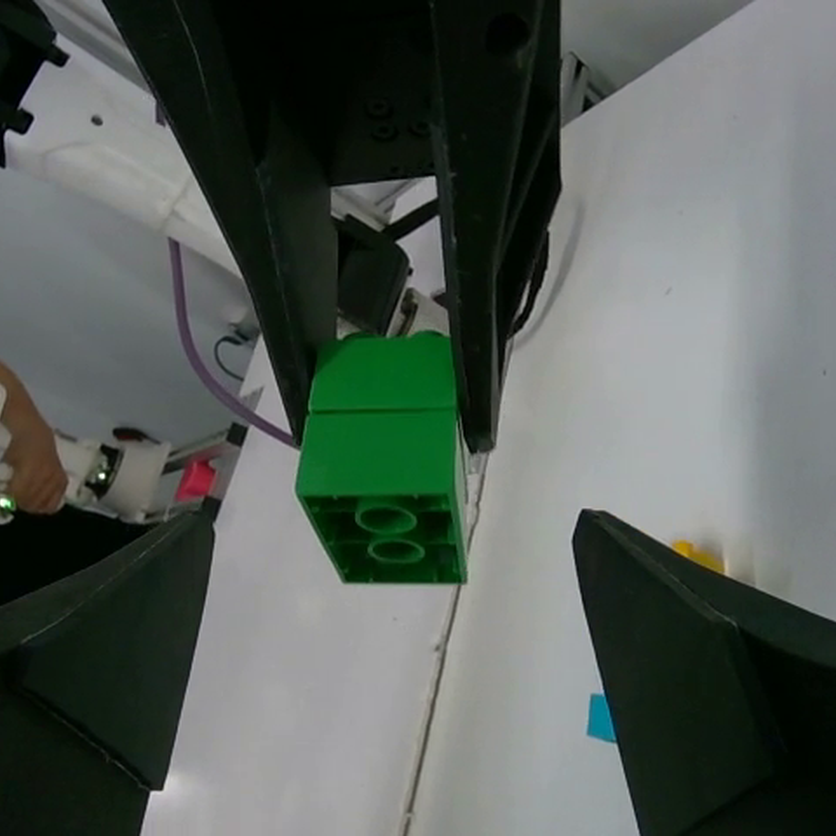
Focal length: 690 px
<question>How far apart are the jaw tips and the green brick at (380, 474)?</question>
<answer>My estimate: 1.9 cm.</answer>
